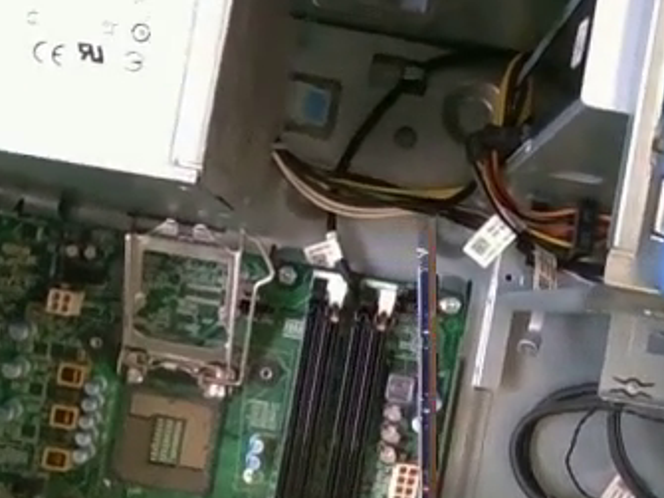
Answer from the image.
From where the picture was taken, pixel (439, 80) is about 358 mm away.
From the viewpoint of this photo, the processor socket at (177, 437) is 339 mm away.
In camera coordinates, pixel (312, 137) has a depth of 357 mm.
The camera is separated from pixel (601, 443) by 347 mm.
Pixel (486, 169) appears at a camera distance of 303 mm.
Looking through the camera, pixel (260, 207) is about 321 mm away.
